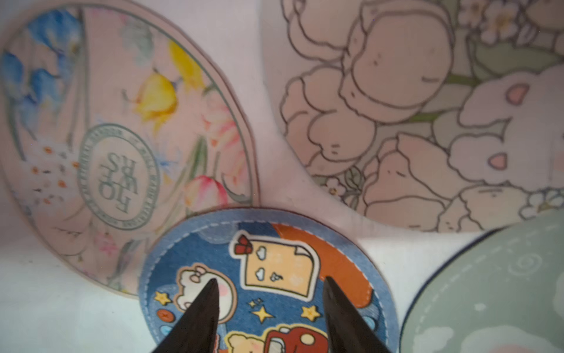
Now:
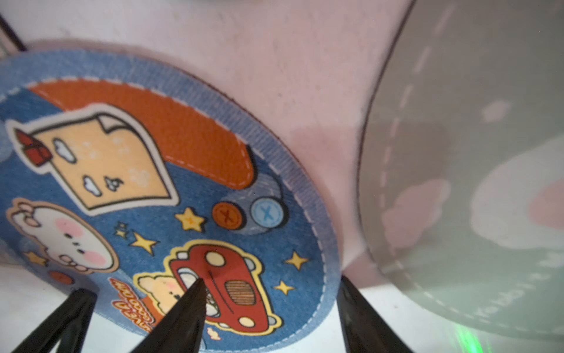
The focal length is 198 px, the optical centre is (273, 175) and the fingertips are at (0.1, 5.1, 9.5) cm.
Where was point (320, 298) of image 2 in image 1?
out of view
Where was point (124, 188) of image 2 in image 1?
[281, 282]
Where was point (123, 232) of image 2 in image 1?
[254, 304]
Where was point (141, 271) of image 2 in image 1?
[240, 330]
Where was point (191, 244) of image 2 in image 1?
[297, 325]
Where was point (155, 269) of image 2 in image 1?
[254, 332]
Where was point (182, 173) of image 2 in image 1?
[324, 287]
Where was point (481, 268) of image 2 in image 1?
out of view
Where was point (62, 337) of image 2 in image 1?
out of view
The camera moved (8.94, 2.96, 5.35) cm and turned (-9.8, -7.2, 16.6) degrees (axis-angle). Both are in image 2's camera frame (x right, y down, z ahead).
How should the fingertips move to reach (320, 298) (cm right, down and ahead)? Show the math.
Same point in image 1: out of view, so can't triangulate
Depth ≈ 10.2 cm
Right of the camera ≈ 2.5 cm
Down from the camera ≈ 5.9 cm
From the fingertips = (right, down, depth) − fingertips = (2.5, 5.9, 10.2) − (0.1, 5.1, 9.5) = (2.4, 0.8, 0.7) cm
Between the fingers? maybe
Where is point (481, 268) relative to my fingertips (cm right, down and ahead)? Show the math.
Same point in image 1: out of view, so can't triangulate
Depth ≈ 7.8 cm
Right of the camera ≈ 8.2 cm
Down from the camera ≈ 3.4 cm
From the fingertips = (right, down, depth) − fingertips = (8.2, 3.4, 7.8) − (0.1, 5.1, 9.5) = (8.1, -1.7, -1.7) cm
Between the fingers? no
